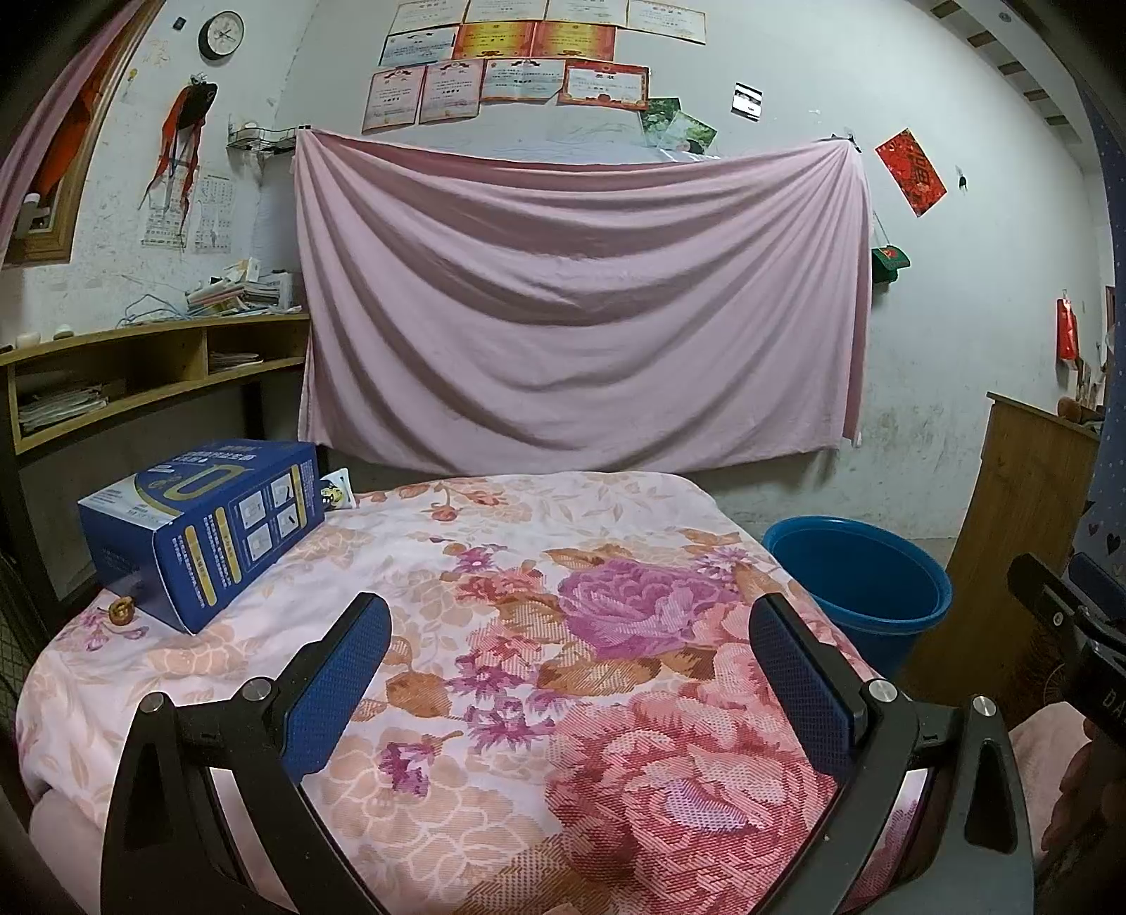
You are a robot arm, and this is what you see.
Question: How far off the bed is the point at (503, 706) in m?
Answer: It's 0.000 m up.

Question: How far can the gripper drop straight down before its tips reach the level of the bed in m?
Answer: The tips are 0.084 m up.

